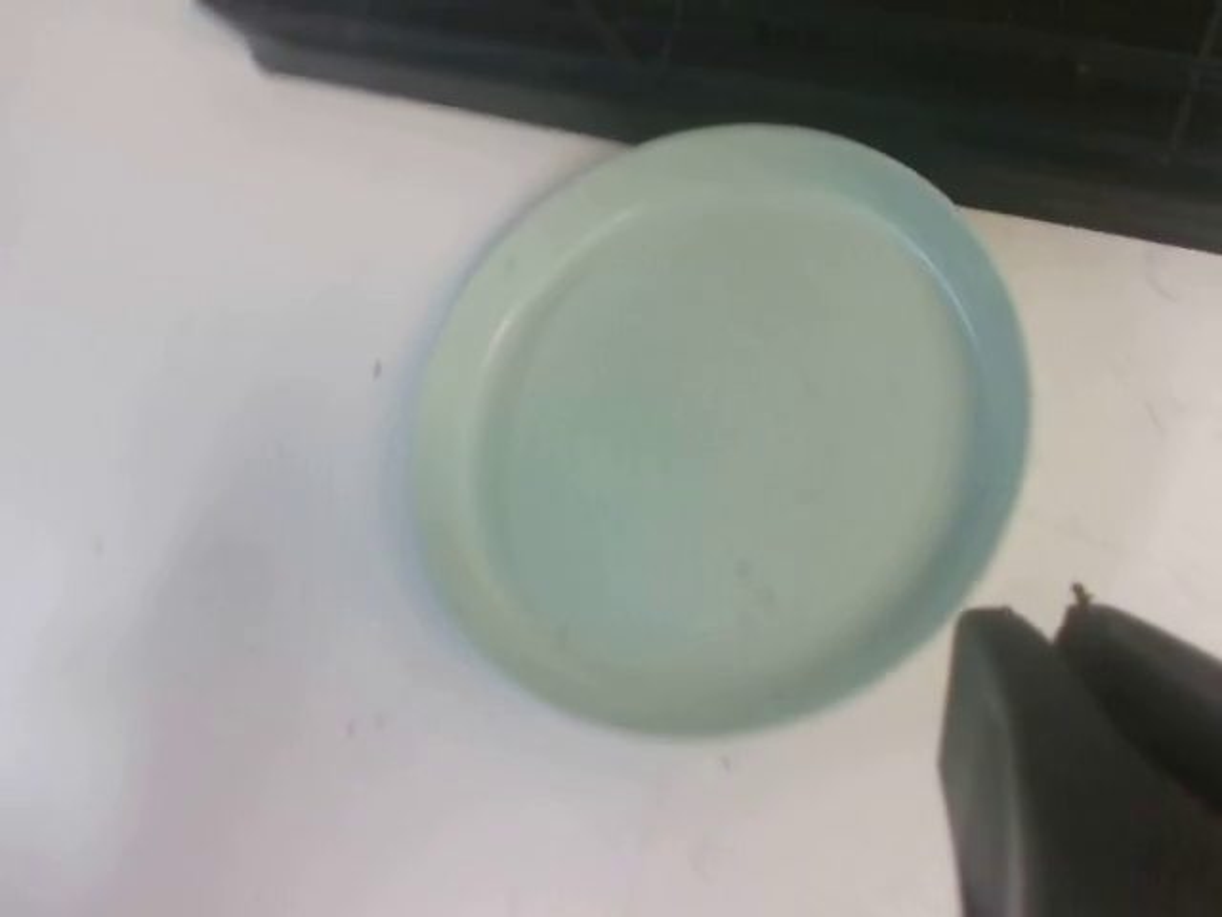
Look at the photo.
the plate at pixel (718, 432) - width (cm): 19.9
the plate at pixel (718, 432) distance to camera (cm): 35.6
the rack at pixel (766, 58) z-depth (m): 0.346
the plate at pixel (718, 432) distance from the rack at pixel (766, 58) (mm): 112
